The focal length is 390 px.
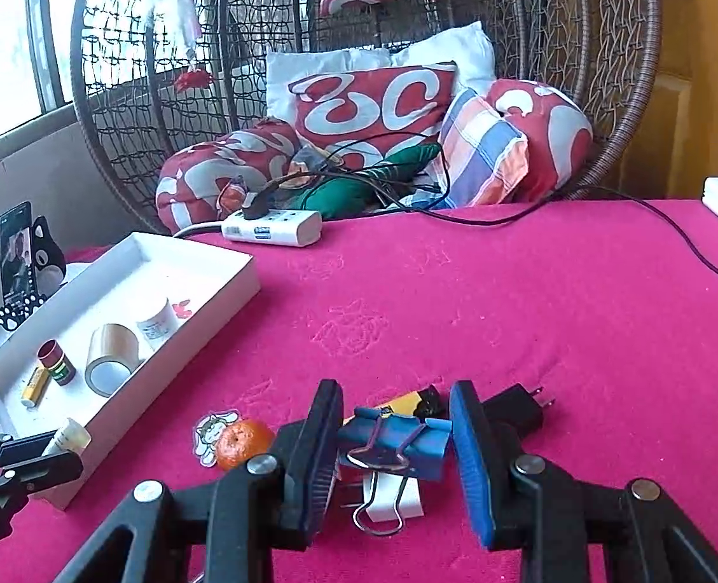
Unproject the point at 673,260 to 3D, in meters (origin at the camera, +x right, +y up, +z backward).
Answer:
(0.319, 0.032, -0.304)

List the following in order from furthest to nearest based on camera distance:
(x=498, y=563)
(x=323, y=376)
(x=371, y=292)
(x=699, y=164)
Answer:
(x=699, y=164), (x=371, y=292), (x=323, y=376), (x=498, y=563)

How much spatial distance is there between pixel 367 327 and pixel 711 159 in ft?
1.872

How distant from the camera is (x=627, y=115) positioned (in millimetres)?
382

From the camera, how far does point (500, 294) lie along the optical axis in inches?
12.89

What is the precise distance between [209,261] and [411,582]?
14.90 inches

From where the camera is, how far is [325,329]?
1.106 feet

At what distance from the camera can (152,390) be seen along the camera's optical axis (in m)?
0.291

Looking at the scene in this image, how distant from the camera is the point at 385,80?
2.638 feet

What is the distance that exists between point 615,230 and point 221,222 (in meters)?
0.508

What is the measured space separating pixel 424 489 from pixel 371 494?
37 millimetres

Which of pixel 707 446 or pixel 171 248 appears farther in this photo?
pixel 171 248

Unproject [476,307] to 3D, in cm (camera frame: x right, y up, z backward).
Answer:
(9.9, -1.4, -32.1)

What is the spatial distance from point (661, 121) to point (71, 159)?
3.842 ft

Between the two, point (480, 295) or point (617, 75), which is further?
point (617, 75)

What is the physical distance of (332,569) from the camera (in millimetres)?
172

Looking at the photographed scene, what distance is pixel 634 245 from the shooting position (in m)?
0.338

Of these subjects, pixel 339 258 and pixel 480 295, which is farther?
pixel 339 258

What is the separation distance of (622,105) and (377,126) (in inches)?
20.65

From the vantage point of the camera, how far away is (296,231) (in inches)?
17.52

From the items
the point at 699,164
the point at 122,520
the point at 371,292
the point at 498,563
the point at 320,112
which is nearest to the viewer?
the point at 122,520

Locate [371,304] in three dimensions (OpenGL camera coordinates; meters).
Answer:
(0.011, -0.012, -0.352)

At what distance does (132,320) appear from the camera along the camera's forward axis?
39.6cm
